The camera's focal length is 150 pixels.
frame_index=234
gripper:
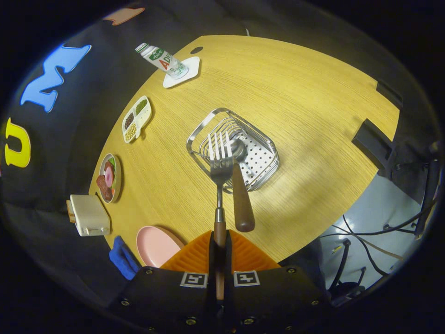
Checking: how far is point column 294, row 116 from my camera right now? 22 cm
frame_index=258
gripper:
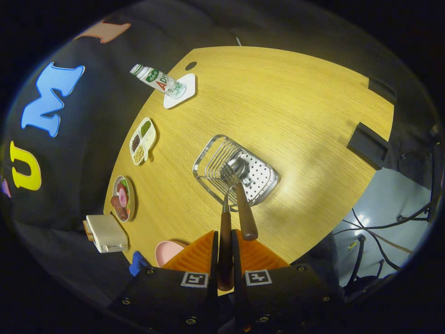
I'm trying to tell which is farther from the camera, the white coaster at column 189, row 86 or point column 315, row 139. the white coaster at column 189, row 86
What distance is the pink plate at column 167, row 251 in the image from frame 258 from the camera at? 33 cm
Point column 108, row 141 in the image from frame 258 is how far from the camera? 58 cm
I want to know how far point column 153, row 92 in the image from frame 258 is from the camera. 60 cm
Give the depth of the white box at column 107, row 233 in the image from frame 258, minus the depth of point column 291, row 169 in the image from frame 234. 20 cm
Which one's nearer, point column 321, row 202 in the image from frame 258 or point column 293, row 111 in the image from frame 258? point column 321, row 202 in the image from frame 258
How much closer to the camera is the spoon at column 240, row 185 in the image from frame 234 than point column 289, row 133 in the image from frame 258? 10 cm
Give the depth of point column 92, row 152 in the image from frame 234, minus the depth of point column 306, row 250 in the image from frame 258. 39 cm
